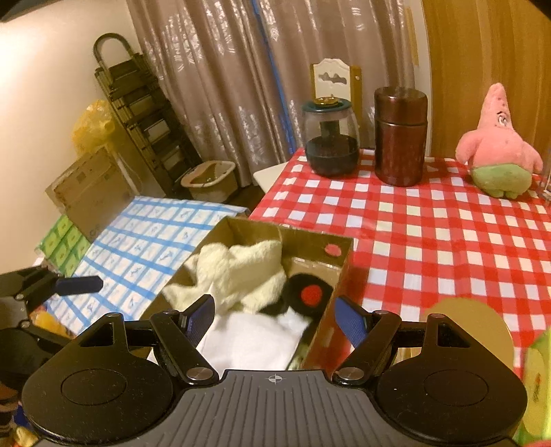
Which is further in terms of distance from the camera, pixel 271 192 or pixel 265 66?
pixel 265 66

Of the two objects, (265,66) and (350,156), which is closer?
(350,156)

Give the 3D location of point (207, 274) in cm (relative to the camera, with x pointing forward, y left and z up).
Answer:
(30.2, 8.3, -4.4)

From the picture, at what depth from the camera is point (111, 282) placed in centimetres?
90.7

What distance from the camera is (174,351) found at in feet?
0.212

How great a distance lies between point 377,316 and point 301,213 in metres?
0.406

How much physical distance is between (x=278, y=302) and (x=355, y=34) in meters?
1.406

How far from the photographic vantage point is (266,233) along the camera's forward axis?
1.332 ft

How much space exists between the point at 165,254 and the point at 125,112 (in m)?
1.362

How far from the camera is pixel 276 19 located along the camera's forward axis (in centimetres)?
106.5

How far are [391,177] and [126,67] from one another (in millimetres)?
2129

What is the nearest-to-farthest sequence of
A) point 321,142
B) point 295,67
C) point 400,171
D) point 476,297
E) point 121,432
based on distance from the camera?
point 121,432, point 476,297, point 400,171, point 321,142, point 295,67

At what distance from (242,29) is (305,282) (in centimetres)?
154.6

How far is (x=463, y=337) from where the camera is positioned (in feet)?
0.202

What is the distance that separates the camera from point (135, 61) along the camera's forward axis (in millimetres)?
1506

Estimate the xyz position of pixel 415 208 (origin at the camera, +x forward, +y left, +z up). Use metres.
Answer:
(0.435, -0.264, 0.055)

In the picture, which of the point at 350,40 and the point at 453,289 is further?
the point at 350,40

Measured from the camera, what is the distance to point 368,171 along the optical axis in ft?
1.811

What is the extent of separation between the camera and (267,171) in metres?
1.336

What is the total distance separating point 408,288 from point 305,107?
15.97 inches

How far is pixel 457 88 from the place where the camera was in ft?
1.304

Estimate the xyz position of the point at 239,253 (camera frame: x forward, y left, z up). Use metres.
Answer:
(0.338, 0.048, -0.020)

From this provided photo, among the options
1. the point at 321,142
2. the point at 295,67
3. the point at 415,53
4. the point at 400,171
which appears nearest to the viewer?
the point at 400,171
